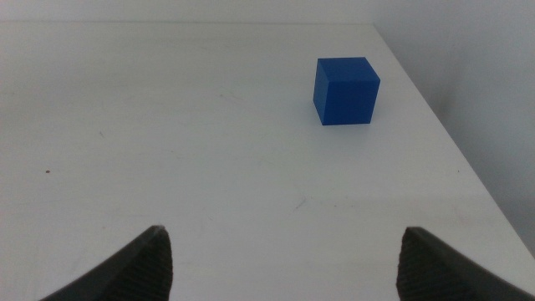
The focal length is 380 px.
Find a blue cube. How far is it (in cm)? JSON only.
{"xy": [346, 88], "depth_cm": 35.7}
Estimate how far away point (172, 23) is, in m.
0.595
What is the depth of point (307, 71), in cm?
48.1
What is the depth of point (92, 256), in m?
0.259
